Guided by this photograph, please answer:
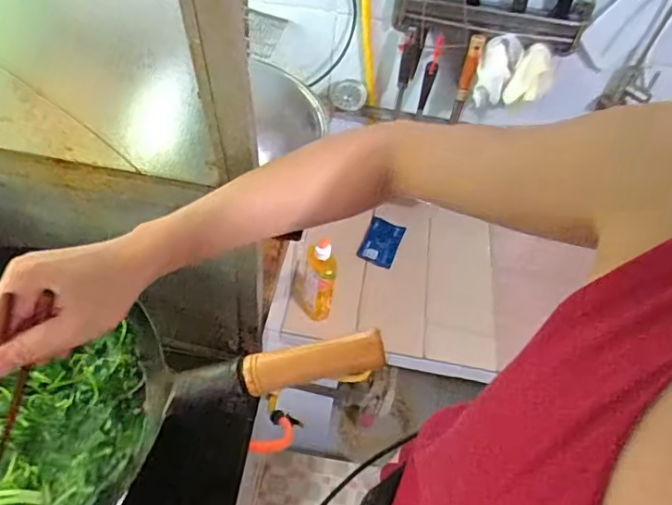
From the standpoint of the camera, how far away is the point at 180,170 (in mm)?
543

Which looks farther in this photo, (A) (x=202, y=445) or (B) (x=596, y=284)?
(A) (x=202, y=445)

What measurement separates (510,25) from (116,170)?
74.9 centimetres

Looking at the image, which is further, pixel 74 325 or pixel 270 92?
pixel 270 92

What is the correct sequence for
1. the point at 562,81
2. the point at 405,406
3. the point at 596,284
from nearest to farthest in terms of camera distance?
the point at 596,284
the point at 562,81
the point at 405,406

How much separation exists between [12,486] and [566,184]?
0.489 m

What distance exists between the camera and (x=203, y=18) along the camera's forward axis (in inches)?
15.21

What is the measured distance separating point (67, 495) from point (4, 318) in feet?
0.720

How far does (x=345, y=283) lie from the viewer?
126.1cm

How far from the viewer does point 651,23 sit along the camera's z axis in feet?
3.136

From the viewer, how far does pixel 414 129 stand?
1.312 feet

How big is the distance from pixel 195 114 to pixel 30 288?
21.4 centimetres

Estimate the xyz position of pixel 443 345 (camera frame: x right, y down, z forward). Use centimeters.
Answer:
(23.1, 20.0, 117.6)

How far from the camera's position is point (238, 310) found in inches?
27.93

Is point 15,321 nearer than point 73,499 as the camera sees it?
Yes

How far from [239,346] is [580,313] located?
0.583 metres

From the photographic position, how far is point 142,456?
49.2 centimetres

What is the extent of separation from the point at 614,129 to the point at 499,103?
0.836 m

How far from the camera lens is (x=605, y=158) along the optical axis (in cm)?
27.9

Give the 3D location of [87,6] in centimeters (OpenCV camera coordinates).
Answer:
(-42.9, -42.5, 93.4)

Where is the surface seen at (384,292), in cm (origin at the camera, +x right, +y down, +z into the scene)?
(11.0, 9.3, 125.2)

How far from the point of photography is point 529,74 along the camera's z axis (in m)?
1.014

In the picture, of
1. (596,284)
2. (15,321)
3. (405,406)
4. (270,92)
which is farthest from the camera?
(405,406)
